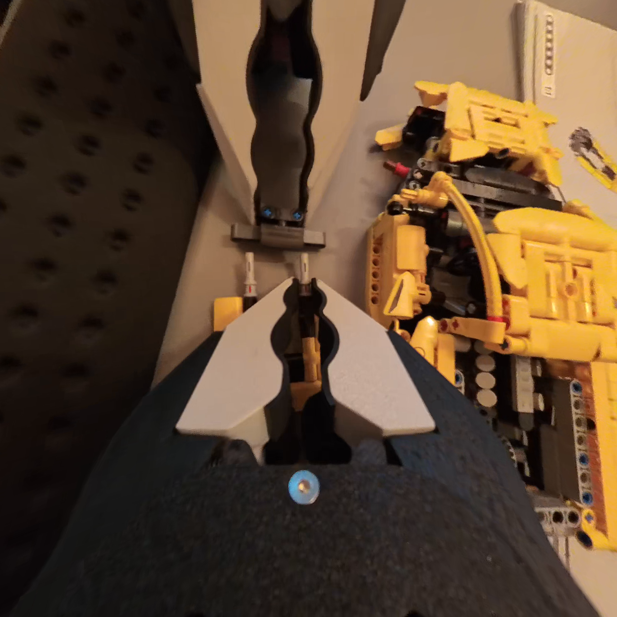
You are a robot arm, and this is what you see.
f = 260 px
The depth of point 16,385 is 4.2 in.
The distance from point 516,342 to point 93,213 is 7.6 in.
In camera coordinates, point 208,100 has a depth of 4.3 in.
The range from the camera to point 65,158 is 4.8 in.
From the look of it, point 34,371 is 4.3 in from the camera.
